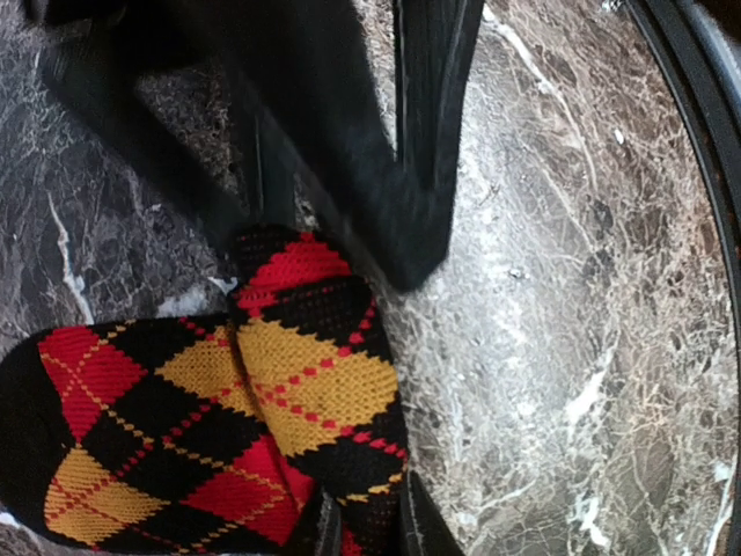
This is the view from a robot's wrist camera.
Operator: left or right for the sock located at <163, 434>
Robot: left
Operator: In the gripper's frame, what's the up/down move from the current aim to the sock located at <163, 434> in inches?
Robot: up by 0.3
